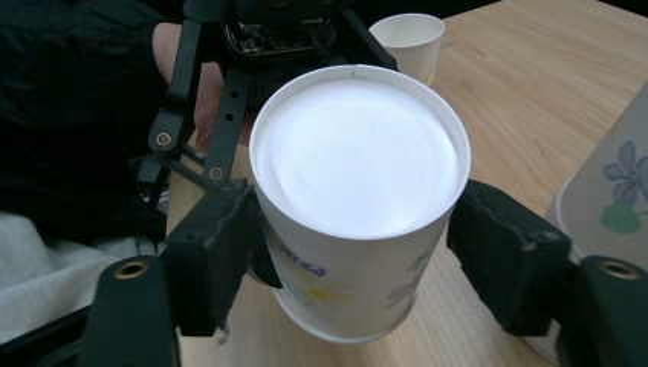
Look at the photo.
- point (x=625, y=90) depth value: 0.326 meters
- point (x=554, y=208) depth estimate: 0.152 meters
- distance point (x=625, y=90) to point (x=645, y=138): 0.307 meters
- point (x=87, y=228) depth from viewpoint: 0.311 meters
- viewer distance to point (x=521, y=61): 0.389 meters
- estimated depth of point (x=645, y=138): 0.104 meters
